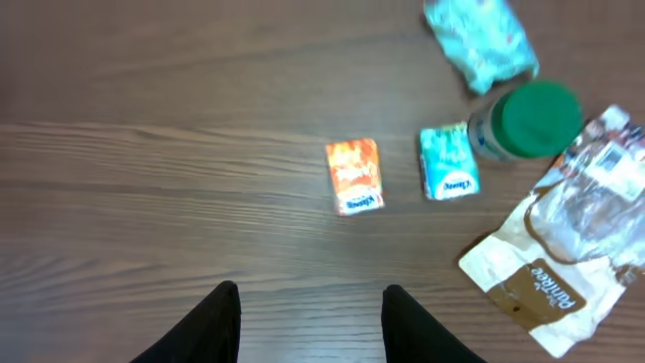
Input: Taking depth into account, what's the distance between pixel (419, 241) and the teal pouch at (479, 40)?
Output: Taking depth into account, pixel (419, 241) and the teal pouch at (479, 40) are 21.9 cm apart.
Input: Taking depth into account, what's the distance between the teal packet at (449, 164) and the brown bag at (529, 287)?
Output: Taking depth into account, the teal packet at (449, 164) and the brown bag at (529, 287) are 14.7 cm apart.
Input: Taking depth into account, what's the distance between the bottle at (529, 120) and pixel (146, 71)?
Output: Taking depth into account, the bottle at (529, 120) and pixel (146, 71) are 41.0 cm apart.
